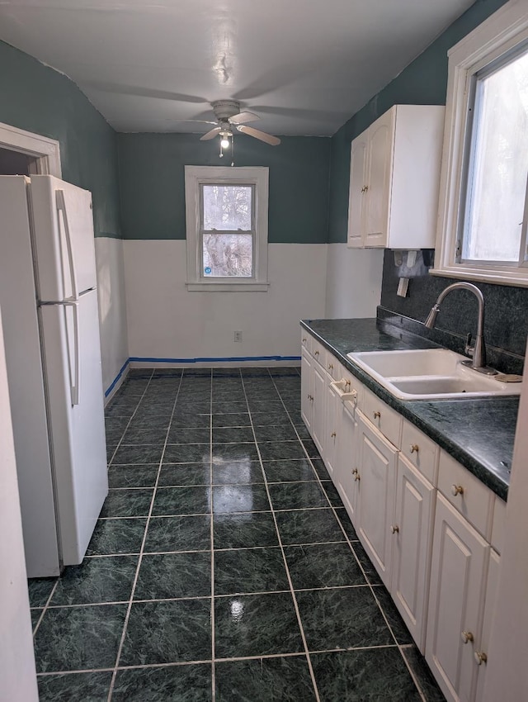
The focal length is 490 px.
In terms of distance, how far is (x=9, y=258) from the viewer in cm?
184

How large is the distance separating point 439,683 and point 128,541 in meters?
1.47

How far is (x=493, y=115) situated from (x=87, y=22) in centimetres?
209

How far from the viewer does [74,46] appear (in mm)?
2885

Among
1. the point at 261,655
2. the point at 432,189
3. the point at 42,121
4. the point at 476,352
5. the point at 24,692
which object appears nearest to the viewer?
the point at 24,692

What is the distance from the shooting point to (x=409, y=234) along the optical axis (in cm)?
265

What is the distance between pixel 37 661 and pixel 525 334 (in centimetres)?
217

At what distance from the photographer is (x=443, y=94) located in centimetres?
261

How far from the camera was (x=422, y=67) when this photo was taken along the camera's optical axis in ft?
9.45

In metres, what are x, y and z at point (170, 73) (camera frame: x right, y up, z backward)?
(-0.63, 1.86, -3.29)

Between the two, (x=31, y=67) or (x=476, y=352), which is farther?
(x=31, y=67)

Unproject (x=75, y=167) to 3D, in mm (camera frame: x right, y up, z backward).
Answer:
(-1396, 1359, -3648)

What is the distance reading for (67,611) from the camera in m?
1.90

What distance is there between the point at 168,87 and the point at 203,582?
331cm

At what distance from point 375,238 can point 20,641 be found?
2487 mm

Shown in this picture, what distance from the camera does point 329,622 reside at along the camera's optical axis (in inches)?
72.7

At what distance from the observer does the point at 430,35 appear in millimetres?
2650

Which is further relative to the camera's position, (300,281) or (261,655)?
(300,281)

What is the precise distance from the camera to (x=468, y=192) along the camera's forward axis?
2465mm

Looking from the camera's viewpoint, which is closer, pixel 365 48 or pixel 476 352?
pixel 476 352

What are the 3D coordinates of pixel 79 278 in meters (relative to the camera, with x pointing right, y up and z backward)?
(-0.81, 0.32, -2.17)

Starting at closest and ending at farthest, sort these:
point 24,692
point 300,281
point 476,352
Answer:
point 24,692
point 476,352
point 300,281

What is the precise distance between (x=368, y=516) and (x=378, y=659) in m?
0.55
